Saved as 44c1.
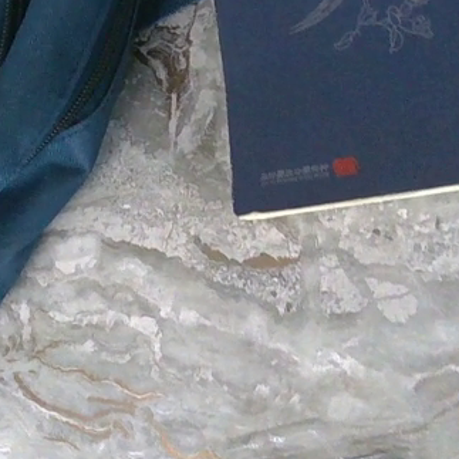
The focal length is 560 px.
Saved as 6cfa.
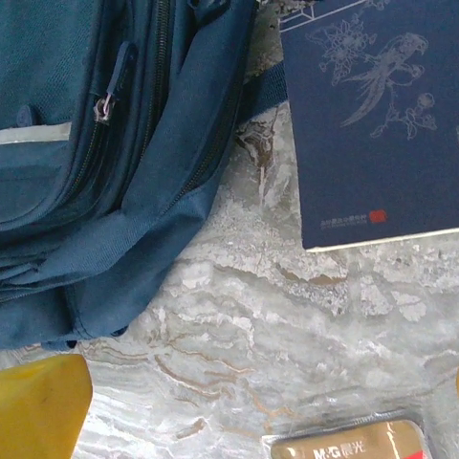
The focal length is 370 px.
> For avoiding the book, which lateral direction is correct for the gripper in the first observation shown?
left
